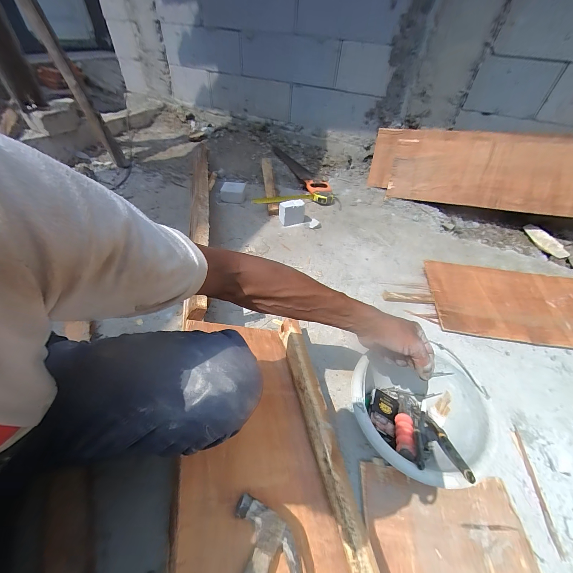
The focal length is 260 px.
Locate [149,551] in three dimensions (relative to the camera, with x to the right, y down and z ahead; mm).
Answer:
(-239, 462, 450)

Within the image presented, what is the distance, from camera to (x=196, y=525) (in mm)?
373

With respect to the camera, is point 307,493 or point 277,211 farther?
point 277,211

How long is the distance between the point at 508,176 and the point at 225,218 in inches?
55.21

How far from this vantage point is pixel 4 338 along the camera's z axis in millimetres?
166

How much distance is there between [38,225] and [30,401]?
19.7 centimetres

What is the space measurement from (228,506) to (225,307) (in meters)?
0.518

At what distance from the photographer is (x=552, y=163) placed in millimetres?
1190

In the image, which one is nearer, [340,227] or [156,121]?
[340,227]

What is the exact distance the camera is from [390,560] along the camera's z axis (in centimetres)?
44.8

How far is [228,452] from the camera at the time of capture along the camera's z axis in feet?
1.518

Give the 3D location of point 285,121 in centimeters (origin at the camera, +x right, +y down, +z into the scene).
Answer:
(-1.1, -117.3, 183.7)

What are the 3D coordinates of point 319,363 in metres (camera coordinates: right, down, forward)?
(0.093, 0.213, 0.714)

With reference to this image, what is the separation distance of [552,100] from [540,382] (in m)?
1.245

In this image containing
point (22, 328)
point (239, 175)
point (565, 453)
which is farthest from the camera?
point (239, 175)

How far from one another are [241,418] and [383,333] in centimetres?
25.4

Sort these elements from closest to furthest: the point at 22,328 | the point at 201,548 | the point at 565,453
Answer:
the point at 22,328 → the point at 201,548 → the point at 565,453

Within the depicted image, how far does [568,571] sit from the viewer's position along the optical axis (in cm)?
46.9

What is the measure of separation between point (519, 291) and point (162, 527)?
121.9 centimetres

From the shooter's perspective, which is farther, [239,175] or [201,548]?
[239,175]

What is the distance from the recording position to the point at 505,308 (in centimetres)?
87.1

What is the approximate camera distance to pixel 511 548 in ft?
1.559

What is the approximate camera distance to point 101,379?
299mm
